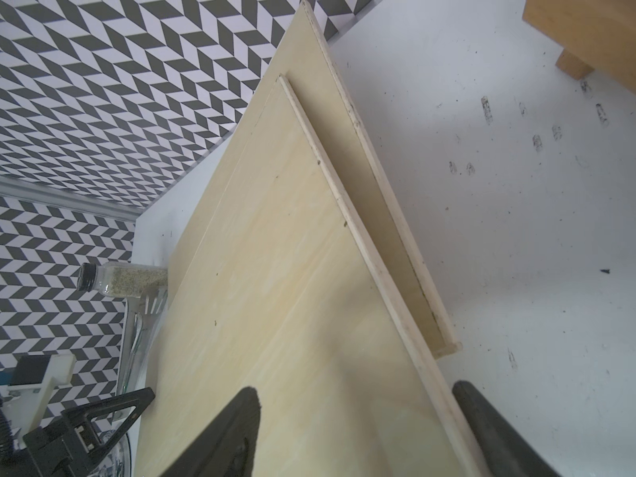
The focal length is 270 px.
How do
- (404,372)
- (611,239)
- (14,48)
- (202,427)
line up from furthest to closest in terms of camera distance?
(14,48), (202,427), (611,239), (404,372)

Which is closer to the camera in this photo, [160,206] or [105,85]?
[105,85]

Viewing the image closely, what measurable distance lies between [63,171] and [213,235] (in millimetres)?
567

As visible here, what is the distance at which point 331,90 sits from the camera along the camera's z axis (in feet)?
0.495

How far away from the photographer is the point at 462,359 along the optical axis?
0.166 m

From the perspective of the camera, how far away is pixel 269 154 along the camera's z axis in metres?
0.189

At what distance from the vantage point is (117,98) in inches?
17.04

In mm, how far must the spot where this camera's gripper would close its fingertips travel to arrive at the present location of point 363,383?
11

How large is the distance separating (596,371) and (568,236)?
0.066m

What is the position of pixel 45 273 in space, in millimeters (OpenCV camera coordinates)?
(-633, 76, 640)

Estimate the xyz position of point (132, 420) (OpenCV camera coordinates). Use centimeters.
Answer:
(-22.6, 20.7, 32.8)

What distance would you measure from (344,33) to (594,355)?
33.2 centimetres

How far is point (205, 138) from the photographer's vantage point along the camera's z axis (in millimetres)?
510

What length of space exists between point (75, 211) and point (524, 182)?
909 millimetres

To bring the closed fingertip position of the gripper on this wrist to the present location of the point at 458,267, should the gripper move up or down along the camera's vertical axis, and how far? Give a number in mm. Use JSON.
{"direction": "up", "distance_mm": 35}

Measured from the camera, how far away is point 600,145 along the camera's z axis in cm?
14.4

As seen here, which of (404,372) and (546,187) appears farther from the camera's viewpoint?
(546,187)

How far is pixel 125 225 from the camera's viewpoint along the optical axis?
75.9cm

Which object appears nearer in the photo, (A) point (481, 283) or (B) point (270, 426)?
(B) point (270, 426)

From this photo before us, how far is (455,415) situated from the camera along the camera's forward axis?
6.8 cm

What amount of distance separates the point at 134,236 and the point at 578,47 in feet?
2.743

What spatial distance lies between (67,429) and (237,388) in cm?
25.1

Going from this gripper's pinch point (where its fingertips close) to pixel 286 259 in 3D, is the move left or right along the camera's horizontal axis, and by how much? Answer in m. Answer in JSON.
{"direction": "left", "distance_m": 0.025}

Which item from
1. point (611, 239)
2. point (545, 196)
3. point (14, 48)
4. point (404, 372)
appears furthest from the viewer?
point (14, 48)

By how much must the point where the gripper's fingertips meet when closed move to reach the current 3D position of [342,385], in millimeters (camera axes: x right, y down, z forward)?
(2, 3, 14)

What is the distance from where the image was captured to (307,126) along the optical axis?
0.151 m

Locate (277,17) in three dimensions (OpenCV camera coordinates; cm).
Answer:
(-4.8, -24.7, 32.7)
